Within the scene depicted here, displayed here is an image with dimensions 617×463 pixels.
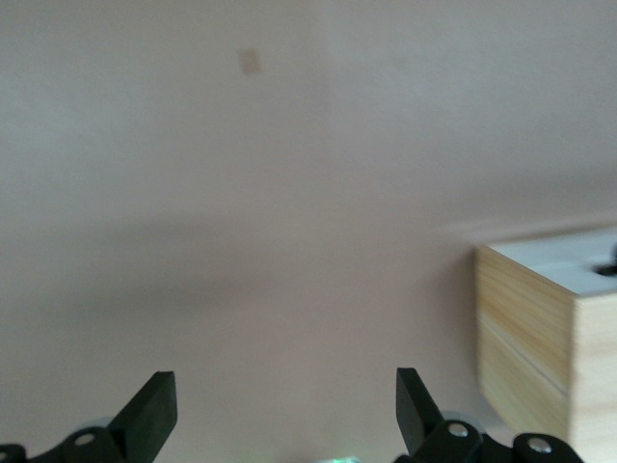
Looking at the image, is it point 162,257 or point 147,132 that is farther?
point 162,257

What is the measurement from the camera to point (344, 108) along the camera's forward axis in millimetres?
498

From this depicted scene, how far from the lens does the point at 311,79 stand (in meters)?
0.49

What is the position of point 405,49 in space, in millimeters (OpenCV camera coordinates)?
(122, -242, 484)

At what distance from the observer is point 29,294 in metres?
0.53

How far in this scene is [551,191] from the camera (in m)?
0.54

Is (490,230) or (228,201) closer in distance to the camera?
(228,201)

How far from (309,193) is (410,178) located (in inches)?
5.63

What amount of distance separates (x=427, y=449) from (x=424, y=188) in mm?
470

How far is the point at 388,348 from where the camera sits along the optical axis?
591mm

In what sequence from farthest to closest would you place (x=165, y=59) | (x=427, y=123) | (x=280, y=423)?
(x=280, y=423), (x=427, y=123), (x=165, y=59)

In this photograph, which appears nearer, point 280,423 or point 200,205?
point 200,205

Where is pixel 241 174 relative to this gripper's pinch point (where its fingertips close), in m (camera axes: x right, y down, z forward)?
(-0.085, -0.146, 0.346)

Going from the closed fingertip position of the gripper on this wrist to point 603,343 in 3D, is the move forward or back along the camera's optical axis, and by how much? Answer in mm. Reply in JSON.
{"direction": "forward", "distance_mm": 207}

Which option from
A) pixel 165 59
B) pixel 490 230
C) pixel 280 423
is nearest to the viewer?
pixel 165 59

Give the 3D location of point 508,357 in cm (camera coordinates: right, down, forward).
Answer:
(26.9, 16.6, 50.6)

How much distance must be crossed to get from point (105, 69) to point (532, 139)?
579 millimetres

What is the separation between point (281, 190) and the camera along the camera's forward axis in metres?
0.52

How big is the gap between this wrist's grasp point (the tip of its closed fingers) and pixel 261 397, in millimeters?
483

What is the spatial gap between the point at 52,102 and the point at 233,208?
0.864 feet

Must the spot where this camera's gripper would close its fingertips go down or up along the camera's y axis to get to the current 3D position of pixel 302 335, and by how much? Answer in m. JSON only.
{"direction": "down", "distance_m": 0.091}

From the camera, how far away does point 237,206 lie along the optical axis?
52.1cm

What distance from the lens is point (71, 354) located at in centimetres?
55.9

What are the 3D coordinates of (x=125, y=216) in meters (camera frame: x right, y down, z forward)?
(-0.257, -0.027, 0.514)

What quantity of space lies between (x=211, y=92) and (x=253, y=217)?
173 millimetres

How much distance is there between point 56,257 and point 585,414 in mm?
681

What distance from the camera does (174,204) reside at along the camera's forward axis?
0.52 m
